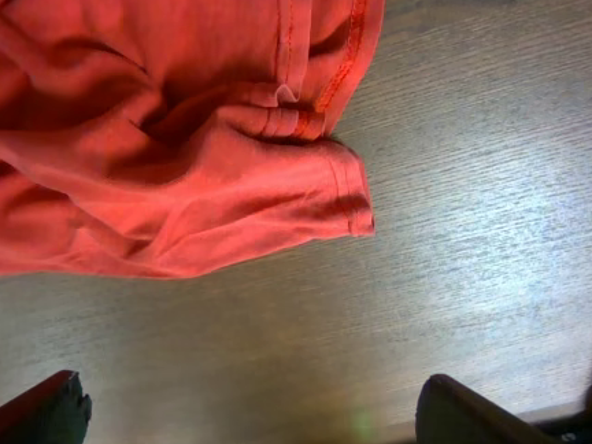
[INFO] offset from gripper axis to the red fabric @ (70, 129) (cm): left: 8.5, up: 2.9
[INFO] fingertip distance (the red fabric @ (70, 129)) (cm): 16.2
